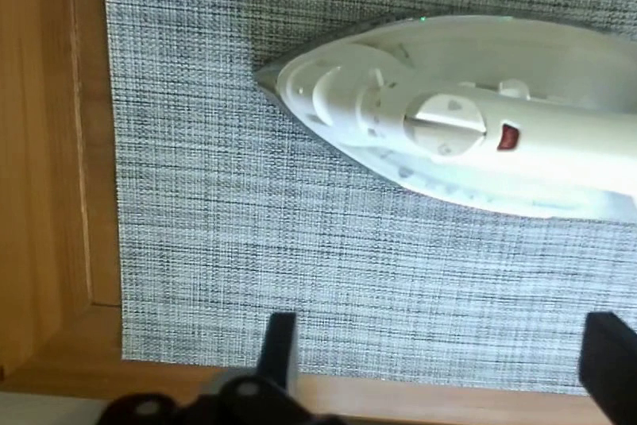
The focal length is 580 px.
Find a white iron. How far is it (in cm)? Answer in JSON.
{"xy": [522, 116], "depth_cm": 24.4}
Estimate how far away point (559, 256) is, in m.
0.40
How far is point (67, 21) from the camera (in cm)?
34.4
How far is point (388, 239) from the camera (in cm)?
39.6
